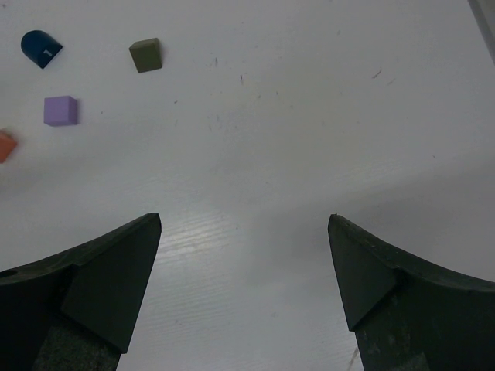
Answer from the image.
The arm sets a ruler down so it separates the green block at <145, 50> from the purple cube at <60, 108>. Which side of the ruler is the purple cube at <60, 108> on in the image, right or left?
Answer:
left
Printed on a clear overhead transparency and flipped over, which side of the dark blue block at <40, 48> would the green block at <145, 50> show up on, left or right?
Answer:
left
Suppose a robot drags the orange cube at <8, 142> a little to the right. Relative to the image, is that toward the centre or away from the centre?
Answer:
toward the centre
